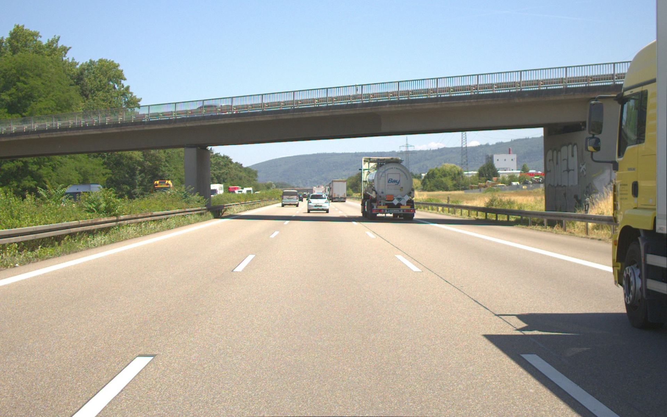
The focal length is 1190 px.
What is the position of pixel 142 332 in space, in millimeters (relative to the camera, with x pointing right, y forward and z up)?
(-2032, 12840, -1377)

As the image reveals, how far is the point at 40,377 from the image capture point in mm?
9790

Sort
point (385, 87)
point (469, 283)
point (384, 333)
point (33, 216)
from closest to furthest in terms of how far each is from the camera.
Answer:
point (384, 333) → point (469, 283) → point (33, 216) → point (385, 87)

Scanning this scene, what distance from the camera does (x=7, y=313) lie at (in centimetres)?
1475

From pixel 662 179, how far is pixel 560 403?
4.76m

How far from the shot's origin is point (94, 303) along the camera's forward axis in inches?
636

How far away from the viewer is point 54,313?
585 inches

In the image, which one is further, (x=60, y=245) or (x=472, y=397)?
(x=60, y=245)

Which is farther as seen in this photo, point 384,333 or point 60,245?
point 60,245

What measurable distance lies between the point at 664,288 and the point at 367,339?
312 cm

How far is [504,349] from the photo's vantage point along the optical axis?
1157 cm

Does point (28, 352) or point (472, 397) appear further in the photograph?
point (28, 352)

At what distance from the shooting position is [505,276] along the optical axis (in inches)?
856

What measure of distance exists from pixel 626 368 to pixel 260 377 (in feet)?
10.5

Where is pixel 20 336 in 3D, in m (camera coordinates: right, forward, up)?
(-3.25, 12.45, -1.37)

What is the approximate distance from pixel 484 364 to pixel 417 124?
54.3m

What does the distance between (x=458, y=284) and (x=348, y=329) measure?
6.85 m

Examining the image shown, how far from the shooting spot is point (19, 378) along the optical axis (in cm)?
962

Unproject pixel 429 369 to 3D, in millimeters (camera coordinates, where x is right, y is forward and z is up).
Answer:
(844, 10249, -1418)

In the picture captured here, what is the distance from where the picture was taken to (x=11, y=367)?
10.3m

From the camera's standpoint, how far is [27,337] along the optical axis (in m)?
12.3

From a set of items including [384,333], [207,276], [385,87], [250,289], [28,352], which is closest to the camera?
[28,352]

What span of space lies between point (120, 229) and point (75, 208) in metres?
4.16
